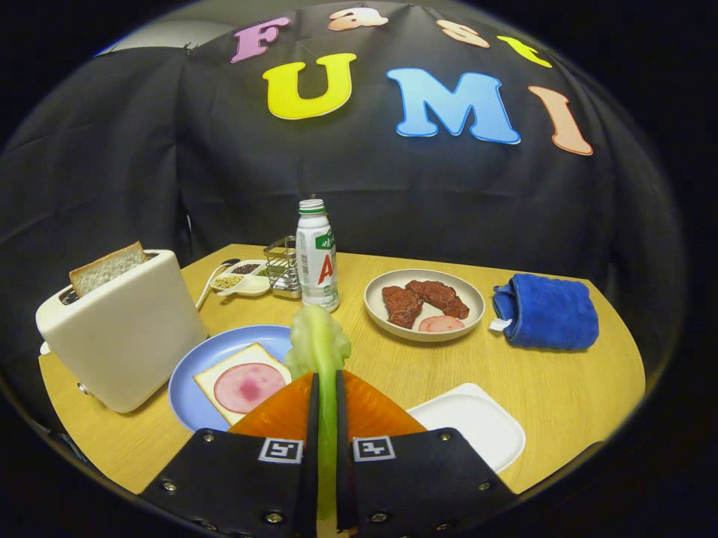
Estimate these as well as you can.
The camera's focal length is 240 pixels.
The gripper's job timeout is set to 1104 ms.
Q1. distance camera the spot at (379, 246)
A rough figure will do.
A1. ~694 millimeters

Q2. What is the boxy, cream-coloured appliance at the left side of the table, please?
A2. It is a toaster.

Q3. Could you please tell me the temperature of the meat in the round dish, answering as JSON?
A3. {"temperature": null, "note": "The temperature of the meat can't be told from the photo."}

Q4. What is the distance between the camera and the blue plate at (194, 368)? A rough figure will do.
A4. ~220 millimeters

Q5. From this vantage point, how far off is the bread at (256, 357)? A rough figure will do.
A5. ~247 millimeters

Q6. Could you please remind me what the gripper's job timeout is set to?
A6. The gripper's job timeout is set to 1104 ms.

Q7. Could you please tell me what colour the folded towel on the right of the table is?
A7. The folded towel is blue.

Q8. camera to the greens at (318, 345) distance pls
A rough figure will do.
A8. ~148 millimeters

